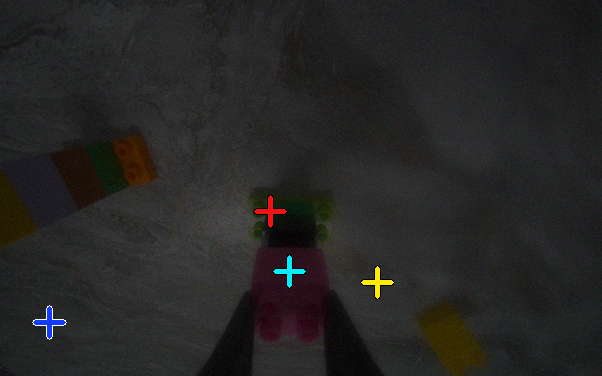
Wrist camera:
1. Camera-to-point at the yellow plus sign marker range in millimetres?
186 mm
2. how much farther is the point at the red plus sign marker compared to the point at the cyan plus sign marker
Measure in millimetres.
53 mm
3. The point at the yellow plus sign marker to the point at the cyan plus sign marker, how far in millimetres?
134 mm
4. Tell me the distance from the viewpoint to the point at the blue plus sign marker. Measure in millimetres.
212 mm
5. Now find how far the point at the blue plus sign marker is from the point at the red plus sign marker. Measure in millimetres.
266 mm
